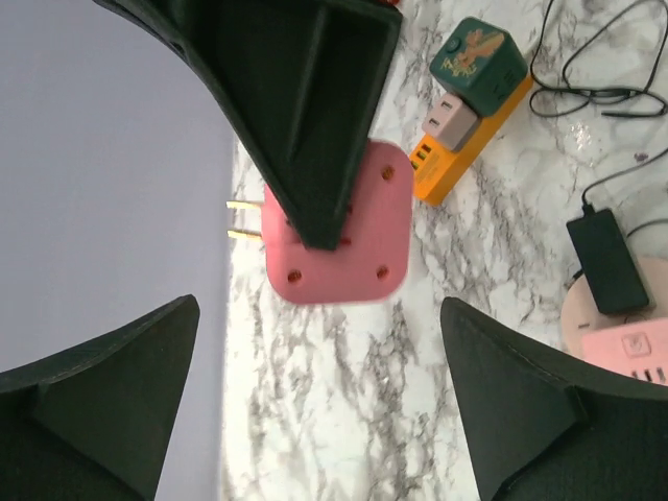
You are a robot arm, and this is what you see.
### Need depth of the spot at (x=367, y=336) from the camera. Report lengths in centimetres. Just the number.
49

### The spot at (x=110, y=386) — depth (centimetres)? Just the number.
9

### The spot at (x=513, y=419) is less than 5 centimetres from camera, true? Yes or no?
No

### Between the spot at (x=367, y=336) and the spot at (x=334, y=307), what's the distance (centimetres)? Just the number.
6

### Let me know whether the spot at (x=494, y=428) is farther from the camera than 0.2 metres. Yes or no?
No

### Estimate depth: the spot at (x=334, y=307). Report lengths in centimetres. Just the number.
53

